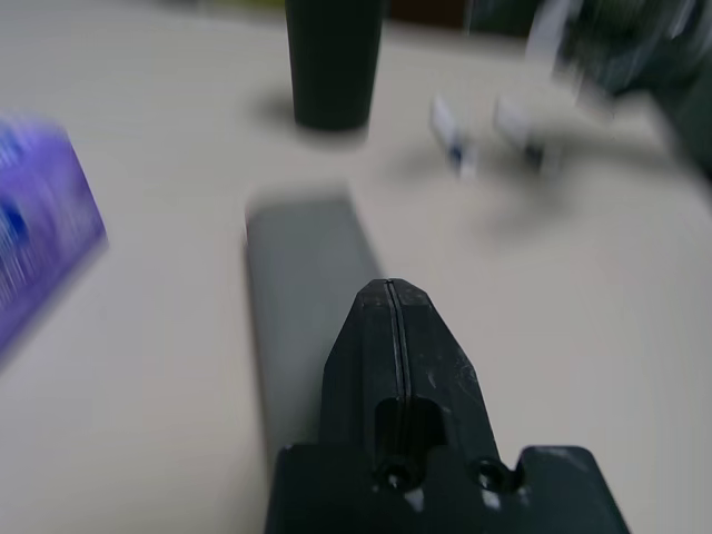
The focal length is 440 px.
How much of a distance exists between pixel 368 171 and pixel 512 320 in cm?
15.3

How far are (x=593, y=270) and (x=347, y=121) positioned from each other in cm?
20.7

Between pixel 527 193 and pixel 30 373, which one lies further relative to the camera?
pixel 527 193

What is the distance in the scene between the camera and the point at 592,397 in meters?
0.18

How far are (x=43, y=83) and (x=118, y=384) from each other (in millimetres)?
358

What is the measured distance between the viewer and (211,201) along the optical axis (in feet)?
0.88

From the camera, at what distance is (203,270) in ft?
0.72

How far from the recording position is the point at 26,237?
18.1 cm

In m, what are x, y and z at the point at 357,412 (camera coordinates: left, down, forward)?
(0.000, 0.026, 0.079)

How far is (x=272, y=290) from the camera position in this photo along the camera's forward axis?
0.17m

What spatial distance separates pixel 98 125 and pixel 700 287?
1.369ft

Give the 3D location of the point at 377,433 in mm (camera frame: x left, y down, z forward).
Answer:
(-4, 29, 76)

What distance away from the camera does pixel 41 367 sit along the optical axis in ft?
0.56

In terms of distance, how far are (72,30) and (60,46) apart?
0.06 m

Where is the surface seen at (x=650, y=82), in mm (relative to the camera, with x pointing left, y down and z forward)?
(-165, -105, 242)

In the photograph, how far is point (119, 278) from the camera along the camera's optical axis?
0.21 m

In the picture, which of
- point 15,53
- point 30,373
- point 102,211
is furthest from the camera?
point 15,53

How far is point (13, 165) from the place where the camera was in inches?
6.98

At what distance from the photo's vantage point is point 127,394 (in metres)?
0.17

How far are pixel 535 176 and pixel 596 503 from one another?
30.0 centimetres

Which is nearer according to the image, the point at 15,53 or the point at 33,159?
the point at 33,159

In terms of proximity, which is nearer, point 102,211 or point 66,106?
point 102,211

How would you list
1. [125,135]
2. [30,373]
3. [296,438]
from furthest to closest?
1. [125,135]
2. [30,373]
3. [296,438]
